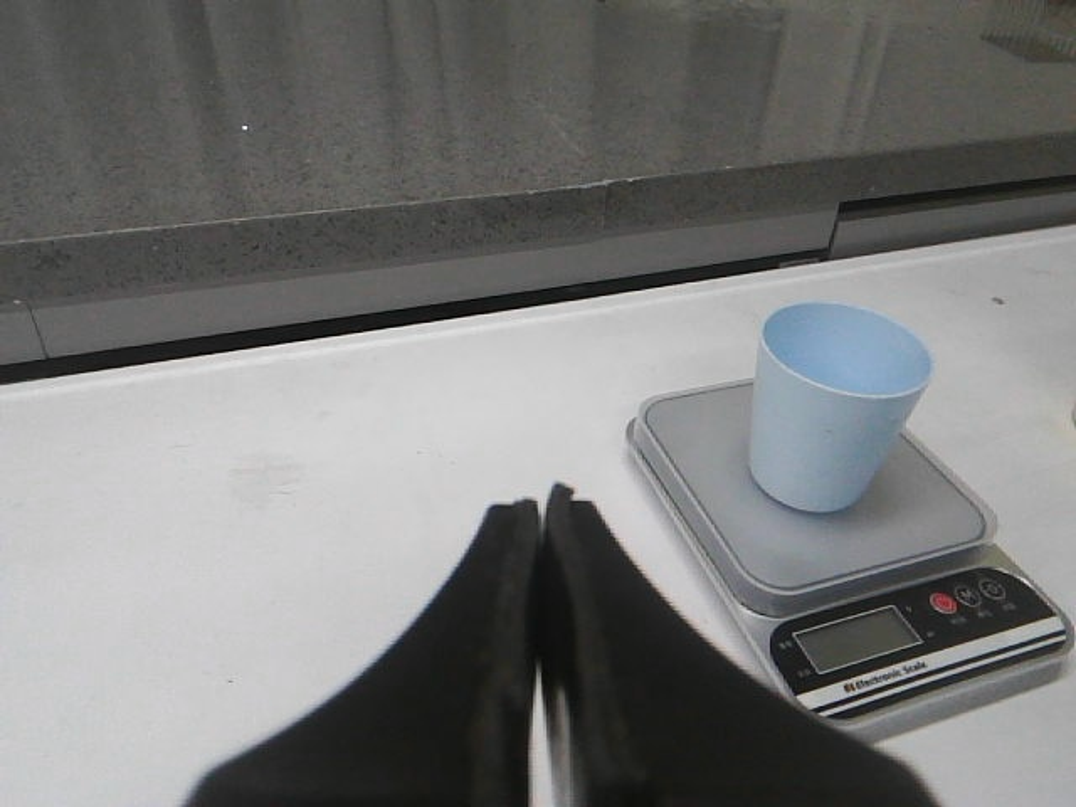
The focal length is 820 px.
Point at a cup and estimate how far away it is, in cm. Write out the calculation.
Pixel: (843, 374)
Opposite edges: (774, 498), (868, 310)
Size in the image = sqrt((868 - 774)**2 + (498 - 310)**2) = 210 px
True size ~ 10.3 cm
Depth = focal length * true size / size in the image = 820 * 10.3 / 210 = 40.2 cm
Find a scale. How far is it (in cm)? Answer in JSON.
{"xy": [883, 612], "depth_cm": 38.1}
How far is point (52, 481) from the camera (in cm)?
45.7
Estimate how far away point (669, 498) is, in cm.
43.7
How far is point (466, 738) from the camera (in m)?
0.062
